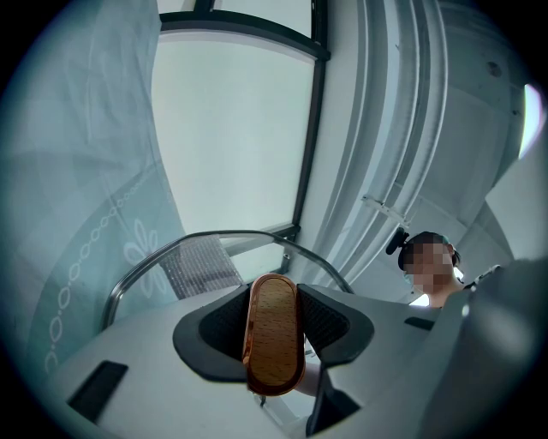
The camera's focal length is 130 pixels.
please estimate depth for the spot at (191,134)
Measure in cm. ~58.8 cm
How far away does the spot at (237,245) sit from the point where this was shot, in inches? ~45.7 in
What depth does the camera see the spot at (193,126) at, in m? ~0.571 m
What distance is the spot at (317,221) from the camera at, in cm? ~121.8 cm
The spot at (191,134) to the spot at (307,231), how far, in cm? ~131.8 cm
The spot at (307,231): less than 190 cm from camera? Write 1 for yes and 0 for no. 1
